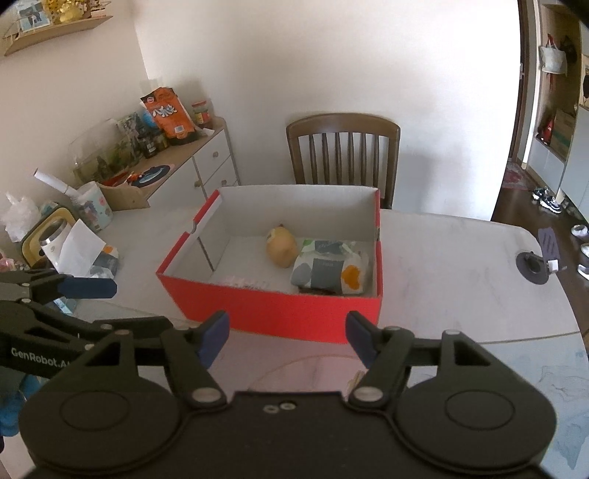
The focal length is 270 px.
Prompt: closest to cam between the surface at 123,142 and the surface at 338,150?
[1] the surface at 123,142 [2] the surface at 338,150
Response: 1

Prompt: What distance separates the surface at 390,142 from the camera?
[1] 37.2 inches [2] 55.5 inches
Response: 1

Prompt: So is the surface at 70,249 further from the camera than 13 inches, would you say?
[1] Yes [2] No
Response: 1

